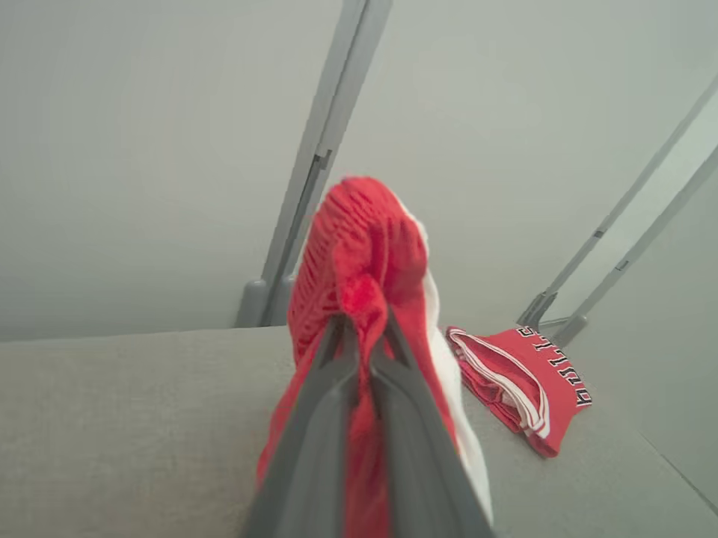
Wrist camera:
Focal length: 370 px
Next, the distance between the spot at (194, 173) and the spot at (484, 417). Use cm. Around 48.1 cm, point to point.
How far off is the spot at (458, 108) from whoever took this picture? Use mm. Depth: 647 mm.
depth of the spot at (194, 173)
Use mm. Approximately 505 mm.
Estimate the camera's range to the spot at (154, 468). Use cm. Maybe 23.6 cm.
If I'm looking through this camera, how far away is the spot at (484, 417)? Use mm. Somewhere near 398 mm.
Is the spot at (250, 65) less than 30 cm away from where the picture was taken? No.
